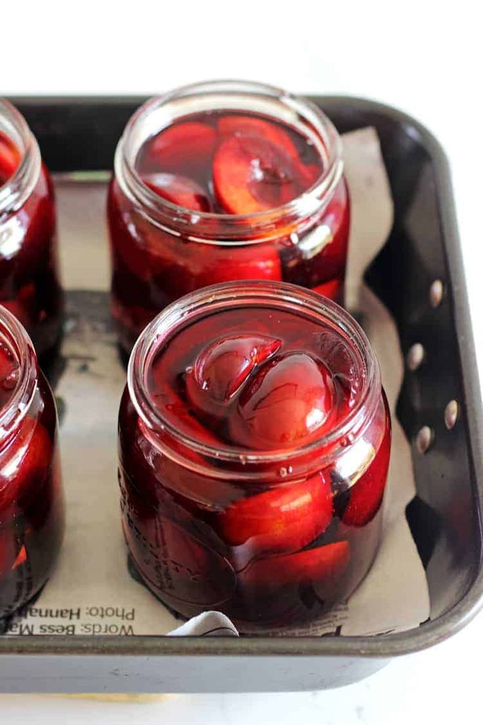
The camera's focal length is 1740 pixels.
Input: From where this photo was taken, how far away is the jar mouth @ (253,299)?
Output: It's 0.617 m away.
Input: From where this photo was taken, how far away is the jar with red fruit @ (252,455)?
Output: It's 0.561 m away.
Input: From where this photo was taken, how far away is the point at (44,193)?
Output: It's 0.665 m away.
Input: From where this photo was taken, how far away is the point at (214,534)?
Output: It's 0.578 m away.
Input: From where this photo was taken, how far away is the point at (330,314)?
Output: It's 0.608 m away.
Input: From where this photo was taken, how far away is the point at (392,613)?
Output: It's 0.615 m away.
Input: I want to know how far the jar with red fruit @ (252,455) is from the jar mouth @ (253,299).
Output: Approximately 0.077 m.
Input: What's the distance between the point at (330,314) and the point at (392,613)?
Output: Roughly 0.108 m in a straight line.
